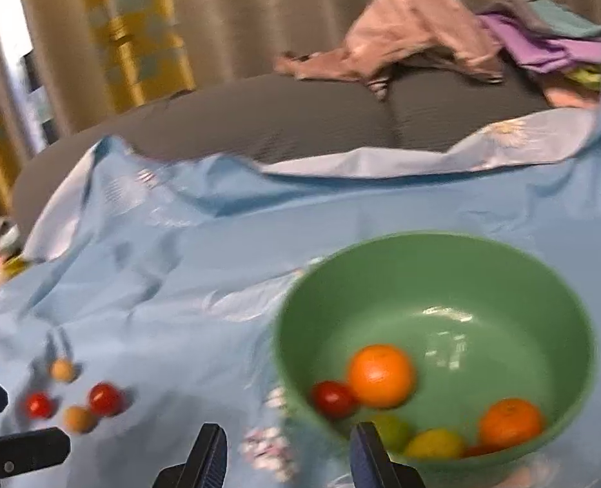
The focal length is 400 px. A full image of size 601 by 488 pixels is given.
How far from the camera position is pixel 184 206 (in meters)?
0.643

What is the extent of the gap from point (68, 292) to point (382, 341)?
45.5cm

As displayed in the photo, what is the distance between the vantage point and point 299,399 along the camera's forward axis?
0.628ft

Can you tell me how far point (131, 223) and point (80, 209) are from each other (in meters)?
0.132

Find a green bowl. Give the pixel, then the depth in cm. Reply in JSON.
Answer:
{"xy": [487, 302], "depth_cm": 29.3}

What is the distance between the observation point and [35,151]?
1001 mm

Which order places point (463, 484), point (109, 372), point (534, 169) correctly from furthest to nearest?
point (534, 169) → point (109, 372) → point (463, 484)

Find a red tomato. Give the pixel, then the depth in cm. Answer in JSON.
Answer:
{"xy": [334, 399], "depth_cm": 25.3}

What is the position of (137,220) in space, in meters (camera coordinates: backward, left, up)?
(-0.631, 0.272, 0.049)

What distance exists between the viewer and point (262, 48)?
98.0 cm

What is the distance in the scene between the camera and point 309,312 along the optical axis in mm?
287

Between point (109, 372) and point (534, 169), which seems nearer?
point (109, 372)

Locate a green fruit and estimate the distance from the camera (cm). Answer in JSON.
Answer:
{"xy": [391, 429], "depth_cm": 21.8}

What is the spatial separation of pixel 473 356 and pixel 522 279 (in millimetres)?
72

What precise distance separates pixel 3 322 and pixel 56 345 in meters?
0.178

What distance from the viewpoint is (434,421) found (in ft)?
0.792

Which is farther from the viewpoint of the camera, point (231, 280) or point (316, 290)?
point (231, 280)

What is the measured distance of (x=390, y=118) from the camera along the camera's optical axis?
24.13 inches

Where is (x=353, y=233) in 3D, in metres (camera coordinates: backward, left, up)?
(-0.485, -0.065, 0.013)

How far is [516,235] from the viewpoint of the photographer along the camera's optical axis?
17.03 inches
